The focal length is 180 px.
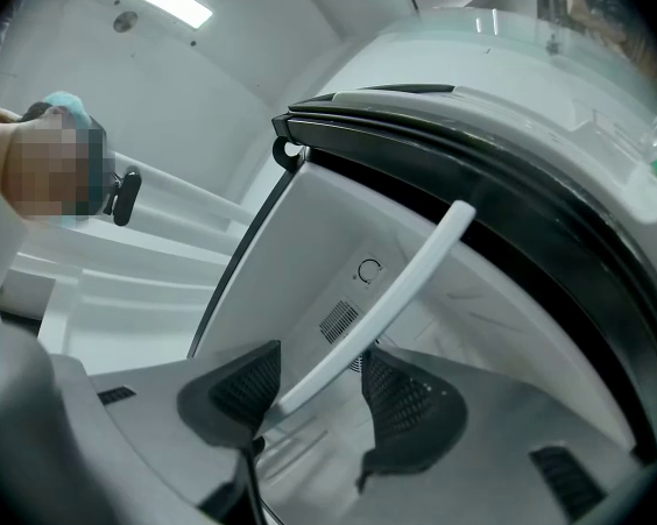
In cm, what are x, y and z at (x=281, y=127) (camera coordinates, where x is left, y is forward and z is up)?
(4.5, 14.2, 13.1)

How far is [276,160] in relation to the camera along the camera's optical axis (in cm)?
17.2

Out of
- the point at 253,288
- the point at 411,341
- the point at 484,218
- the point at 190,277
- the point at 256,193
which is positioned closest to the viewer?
the point at 484,218

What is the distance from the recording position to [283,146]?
0.166 m

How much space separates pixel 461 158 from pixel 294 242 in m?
0.200

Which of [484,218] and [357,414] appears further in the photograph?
[357,414]

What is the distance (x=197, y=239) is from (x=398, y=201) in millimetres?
1067

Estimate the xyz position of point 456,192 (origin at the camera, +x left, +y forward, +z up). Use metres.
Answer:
(-0.062, 0.071, 0.033)

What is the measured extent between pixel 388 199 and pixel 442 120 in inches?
2.47

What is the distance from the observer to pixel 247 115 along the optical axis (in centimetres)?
146.3

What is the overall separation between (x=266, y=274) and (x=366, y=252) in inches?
7.69

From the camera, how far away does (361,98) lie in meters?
0.104

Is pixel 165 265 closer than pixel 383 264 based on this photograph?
No

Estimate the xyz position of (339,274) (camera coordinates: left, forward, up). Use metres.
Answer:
(-0.023, 0.359, -0.024)

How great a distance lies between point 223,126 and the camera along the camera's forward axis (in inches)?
54.36

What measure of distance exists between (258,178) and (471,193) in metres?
1.578

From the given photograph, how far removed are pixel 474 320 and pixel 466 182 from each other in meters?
0.261

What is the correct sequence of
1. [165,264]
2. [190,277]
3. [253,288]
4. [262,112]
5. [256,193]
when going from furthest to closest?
[262,112], [256,193], [190,277], [165,264], [253,288]

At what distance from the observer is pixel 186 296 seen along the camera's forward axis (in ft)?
2.702

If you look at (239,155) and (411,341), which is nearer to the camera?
(411,341)

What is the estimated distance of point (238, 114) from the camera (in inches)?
54.90

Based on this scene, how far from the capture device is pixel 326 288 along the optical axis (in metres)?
0.365

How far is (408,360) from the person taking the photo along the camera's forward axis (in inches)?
2.64
